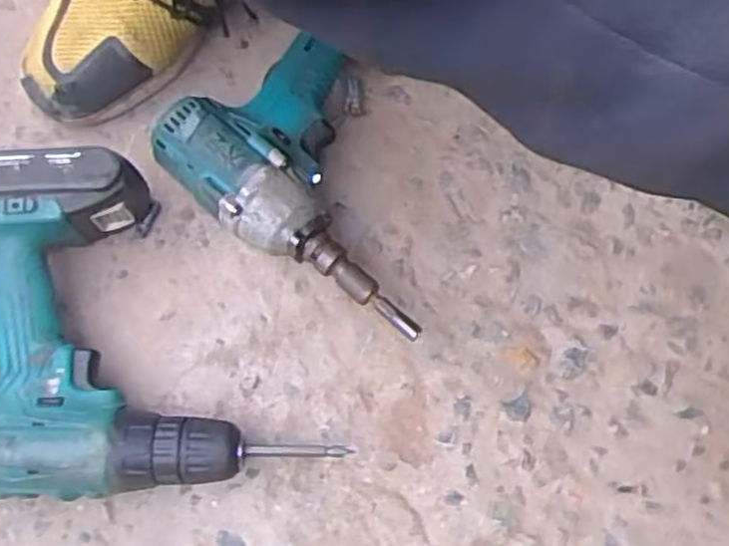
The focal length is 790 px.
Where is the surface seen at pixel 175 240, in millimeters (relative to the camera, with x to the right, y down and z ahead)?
(-130, -22, 539)

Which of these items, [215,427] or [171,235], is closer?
[215,427]

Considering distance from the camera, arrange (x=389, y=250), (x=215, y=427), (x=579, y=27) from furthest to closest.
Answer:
(x=389, y=250) → (x=215, y=427) → (x=579, y=27)

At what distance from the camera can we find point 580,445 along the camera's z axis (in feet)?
1.63

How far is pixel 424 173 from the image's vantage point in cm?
55.5

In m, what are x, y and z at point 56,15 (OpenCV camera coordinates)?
(-0.219, -0.183, 0.560)

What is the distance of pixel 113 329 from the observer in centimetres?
52.1

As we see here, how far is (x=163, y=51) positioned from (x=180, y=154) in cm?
9.3

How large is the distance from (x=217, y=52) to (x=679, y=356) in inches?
14.92

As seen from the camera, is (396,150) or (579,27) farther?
(396,150)

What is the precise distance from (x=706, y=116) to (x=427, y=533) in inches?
14.26

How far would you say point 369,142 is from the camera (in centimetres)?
56.3

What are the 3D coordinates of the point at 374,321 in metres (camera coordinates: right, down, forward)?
(0.007, 0.032, 0.521)

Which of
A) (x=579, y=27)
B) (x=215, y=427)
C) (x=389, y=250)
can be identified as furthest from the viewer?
(x=389, y=250)

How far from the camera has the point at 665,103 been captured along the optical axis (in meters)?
0.18

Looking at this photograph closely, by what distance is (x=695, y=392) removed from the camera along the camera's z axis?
0.51m

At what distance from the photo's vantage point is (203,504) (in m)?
0.49

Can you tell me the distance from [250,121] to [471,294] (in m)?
0.18

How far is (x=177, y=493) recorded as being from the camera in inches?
19.29

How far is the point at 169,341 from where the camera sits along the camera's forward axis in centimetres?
52.0

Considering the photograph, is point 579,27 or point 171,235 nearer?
point 579,27

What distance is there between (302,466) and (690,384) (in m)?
0.25

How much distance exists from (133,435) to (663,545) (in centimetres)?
32.4
